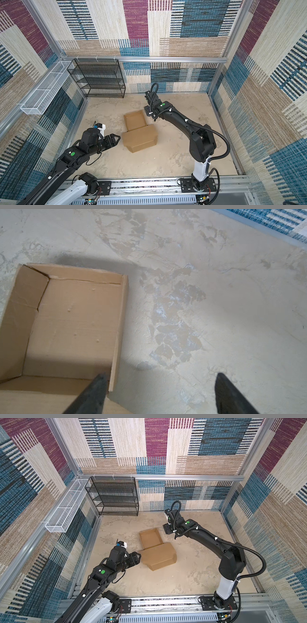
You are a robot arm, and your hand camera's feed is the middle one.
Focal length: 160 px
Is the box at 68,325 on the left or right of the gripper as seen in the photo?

Should be left.

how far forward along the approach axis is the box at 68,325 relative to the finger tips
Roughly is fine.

Still 158 millimetres.

